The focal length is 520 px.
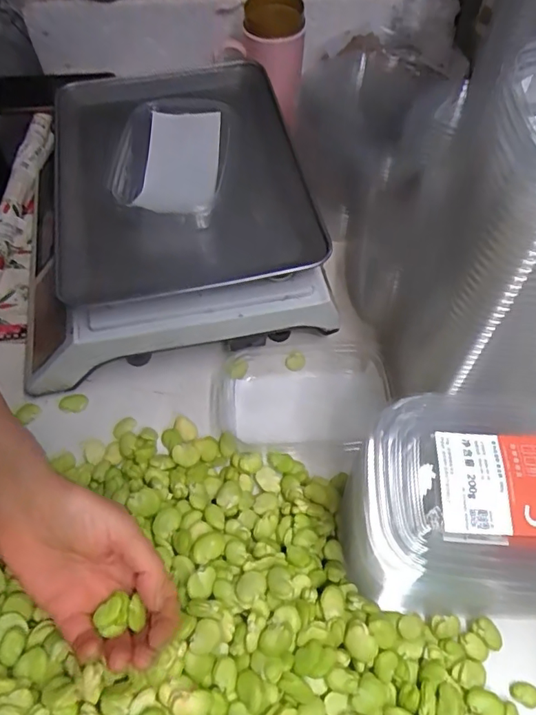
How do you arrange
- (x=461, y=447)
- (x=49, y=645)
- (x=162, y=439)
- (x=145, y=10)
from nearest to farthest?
(x=461, y=447), (x=49, y=645), (x=162, y=439), (x=145, y=10)

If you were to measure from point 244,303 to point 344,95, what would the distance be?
0.863 feet

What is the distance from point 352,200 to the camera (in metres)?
0.569

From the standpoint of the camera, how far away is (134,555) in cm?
31.3

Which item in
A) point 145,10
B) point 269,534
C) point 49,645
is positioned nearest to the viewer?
point 49,645

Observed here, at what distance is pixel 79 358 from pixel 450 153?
374mm

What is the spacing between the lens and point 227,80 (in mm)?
596

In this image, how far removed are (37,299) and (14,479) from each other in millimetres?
305

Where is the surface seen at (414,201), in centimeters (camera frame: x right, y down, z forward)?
(14.2, -15.1, 50.5)

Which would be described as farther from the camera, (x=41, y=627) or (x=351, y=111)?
(x=351, y=111)

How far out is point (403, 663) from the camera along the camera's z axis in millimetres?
389

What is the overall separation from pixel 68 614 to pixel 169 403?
0.230 meters

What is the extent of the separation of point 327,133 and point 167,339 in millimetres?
276

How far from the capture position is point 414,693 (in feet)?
1.236

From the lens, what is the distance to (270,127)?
0.543 m

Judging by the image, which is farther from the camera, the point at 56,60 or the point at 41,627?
the point at 56,60

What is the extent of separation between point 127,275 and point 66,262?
5.2 centimetres

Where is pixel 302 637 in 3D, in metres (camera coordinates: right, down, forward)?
(0.025, 0.202, 0.377)

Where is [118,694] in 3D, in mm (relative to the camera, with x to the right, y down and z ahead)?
(-98, 222, 342)

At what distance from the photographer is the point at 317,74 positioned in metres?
0.585

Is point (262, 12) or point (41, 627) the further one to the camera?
point (262, 12)

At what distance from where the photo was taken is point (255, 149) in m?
0.535

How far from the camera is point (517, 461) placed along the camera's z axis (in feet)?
1.057
